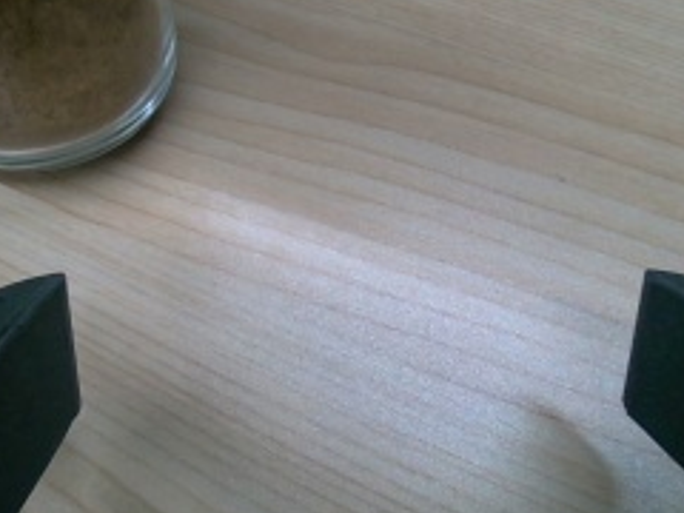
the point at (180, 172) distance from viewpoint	6.2 in
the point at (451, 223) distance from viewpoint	5.9 in
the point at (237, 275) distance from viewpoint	5.6 in
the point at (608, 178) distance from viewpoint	6.3 in
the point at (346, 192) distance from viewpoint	6.1 in
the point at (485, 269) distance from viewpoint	5.7 in
